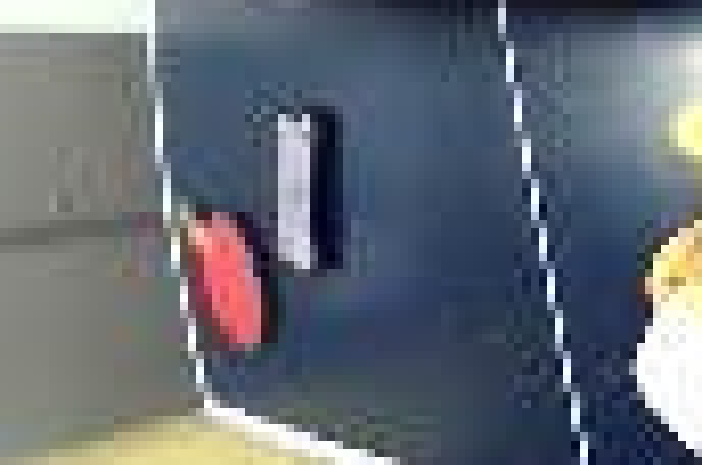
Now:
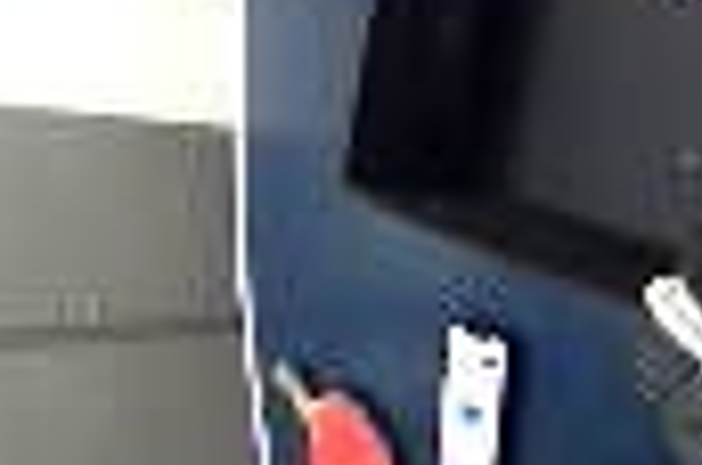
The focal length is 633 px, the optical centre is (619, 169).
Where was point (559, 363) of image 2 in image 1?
[367, 132]
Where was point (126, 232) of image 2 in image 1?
[80, 131]
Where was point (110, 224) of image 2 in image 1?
[65, 125]
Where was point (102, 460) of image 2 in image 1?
[70, 345]
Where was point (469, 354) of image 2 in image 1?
[289, 136]
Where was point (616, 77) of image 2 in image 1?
out of view
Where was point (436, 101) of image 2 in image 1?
out of view
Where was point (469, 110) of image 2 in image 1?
out of view
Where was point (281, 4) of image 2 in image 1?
out of view
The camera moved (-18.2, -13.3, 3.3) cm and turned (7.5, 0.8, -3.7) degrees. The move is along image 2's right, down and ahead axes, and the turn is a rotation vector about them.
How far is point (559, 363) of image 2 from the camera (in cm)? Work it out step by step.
In image 1: (367, 132)
Lens distortion: too large to triangulate
Estimated depth ≈ 47.3 cm
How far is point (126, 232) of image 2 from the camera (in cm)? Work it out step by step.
In image 1: (80, 131)
Lens distortion: too large to triangulate
Estimated depth ≈ 99.8 cm
